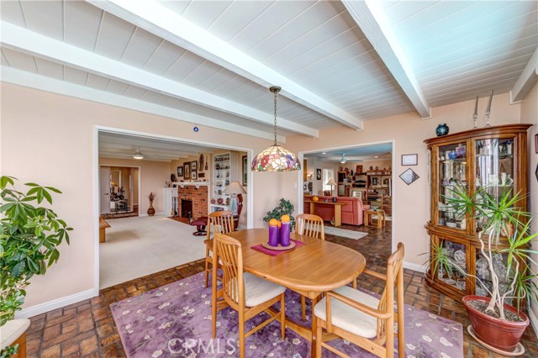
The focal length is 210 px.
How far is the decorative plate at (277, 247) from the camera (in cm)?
203.9
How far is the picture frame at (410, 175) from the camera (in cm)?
326.8
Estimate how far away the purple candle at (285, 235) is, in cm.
207.0
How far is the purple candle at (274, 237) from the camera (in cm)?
205.3
